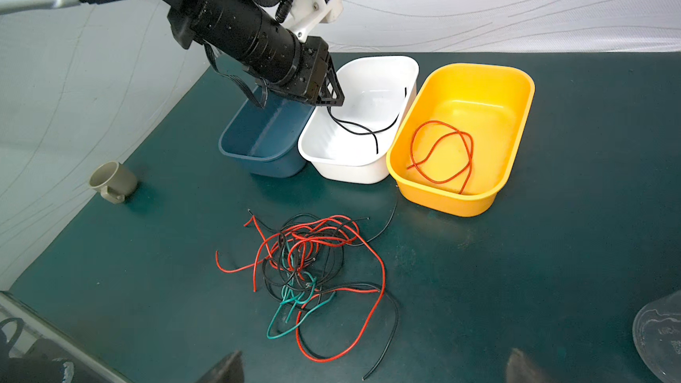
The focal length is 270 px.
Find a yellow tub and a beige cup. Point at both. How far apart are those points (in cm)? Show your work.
Yellow tub: pixel (476, 97), depth ≈ 46.7 cm
Beige cup: pixel (112, 181), depth ≈ 53.0 cm
Gap in the image plane ≈ 71.0 cm
Depth gap = 53.0 − 46.7 = 6.3 cm
Distance = √(gap in the image plane² + depth gap²) = √(71.0² + 6.3²) = 71.3 cm
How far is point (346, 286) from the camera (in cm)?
37.0
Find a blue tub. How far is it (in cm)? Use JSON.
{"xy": [260, 135], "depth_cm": 56.4}
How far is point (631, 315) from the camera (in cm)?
28.3
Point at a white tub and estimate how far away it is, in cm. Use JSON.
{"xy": [379, 80], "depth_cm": 53.6}
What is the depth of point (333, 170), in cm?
41.9
